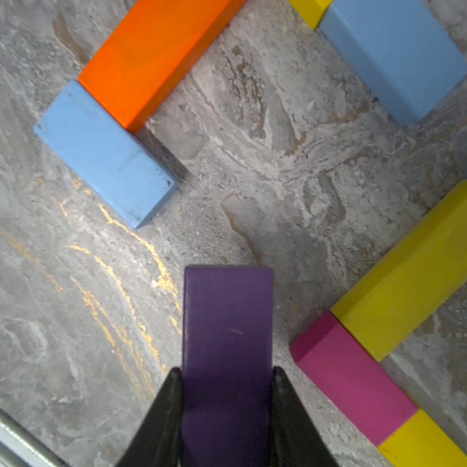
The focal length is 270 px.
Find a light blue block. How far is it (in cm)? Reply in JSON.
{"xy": [106, 151], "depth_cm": 11.7}
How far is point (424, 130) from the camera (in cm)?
13.2
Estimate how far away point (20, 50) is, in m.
0.12
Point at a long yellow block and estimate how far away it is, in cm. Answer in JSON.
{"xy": [428, 266], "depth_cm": 12.3}
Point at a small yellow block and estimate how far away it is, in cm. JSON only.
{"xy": [428, 447], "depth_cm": 13.4}
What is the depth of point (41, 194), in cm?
13.4
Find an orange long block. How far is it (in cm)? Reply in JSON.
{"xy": [148, 53], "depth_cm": 11.3}
